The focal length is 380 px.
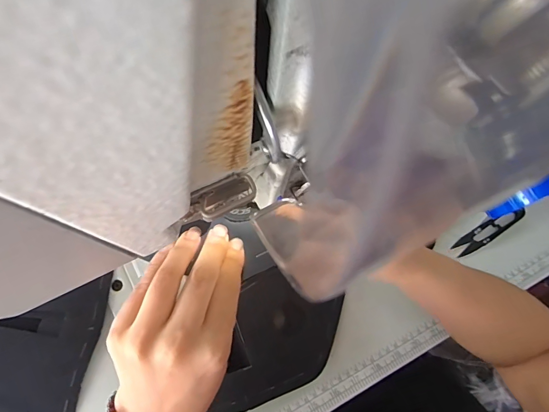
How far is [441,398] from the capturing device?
1.504ft

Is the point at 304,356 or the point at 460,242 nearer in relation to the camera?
the point at 304,356

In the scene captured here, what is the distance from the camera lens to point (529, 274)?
43.2 centimetres

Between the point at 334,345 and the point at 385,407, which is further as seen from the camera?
the point at 385,407

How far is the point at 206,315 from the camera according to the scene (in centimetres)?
20.4

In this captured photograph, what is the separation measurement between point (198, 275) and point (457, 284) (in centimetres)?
18.9

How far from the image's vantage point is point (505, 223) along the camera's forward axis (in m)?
0.452

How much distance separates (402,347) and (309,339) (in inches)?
4.11

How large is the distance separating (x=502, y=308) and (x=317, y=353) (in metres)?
0.175

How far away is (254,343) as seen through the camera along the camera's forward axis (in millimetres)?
377

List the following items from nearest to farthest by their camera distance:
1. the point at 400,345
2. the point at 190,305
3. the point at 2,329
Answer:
the point at 190,305 < the point at 2,329 < the point at 400,345

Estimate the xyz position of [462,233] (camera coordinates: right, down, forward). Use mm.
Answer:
(224, 33, 449)

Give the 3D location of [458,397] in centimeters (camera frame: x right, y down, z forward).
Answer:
(22.4, 23.5, 46.2)

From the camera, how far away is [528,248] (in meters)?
0.449

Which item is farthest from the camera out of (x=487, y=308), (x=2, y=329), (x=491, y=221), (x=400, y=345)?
(x=491, y=221)

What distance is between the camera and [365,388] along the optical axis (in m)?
0.393

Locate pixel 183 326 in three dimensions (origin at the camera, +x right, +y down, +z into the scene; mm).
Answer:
(-47, 63, 196)

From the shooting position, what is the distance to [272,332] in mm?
385

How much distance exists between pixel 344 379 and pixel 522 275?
0.776 ft

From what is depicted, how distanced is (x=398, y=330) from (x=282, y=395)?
14.4cm

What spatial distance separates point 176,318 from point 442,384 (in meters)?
0.404

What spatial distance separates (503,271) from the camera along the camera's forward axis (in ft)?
1.433

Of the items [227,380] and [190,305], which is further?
[227,380]
